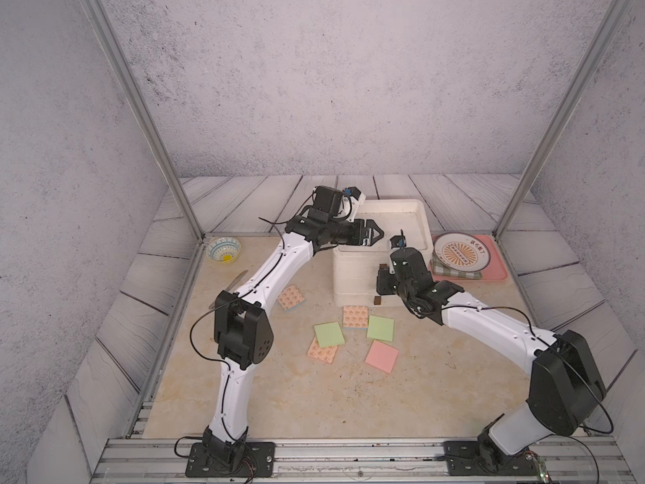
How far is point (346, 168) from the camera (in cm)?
107.1
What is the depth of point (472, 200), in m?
1.17
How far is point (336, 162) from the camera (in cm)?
105.7
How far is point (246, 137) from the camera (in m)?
0.98
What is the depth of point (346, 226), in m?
0.77
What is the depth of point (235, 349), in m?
0.57
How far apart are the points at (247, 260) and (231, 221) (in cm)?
18.9
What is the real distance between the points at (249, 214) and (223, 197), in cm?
11.0
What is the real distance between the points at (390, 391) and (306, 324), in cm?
31.1
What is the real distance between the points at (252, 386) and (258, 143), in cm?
72.6
